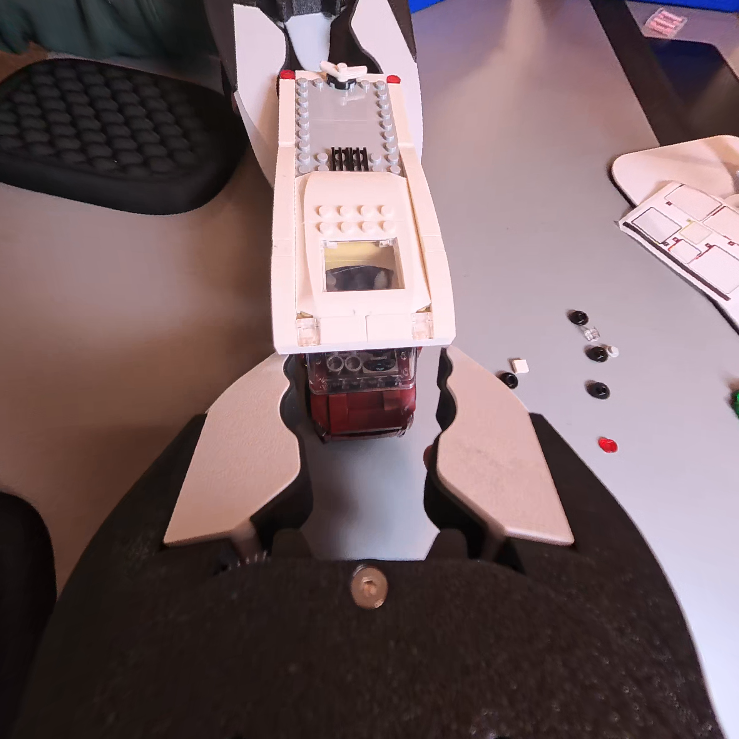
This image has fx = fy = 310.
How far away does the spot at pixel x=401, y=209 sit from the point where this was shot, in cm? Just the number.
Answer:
12.3
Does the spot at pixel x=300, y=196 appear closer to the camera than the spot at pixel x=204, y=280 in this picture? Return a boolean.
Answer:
true
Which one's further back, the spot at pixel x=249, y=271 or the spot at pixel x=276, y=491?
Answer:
spot at pixel x=249, y=271
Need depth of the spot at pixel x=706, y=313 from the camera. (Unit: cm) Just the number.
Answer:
22.1
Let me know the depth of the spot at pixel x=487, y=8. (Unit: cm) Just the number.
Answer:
36.1
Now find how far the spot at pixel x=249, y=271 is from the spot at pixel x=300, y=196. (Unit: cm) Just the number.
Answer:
9.7
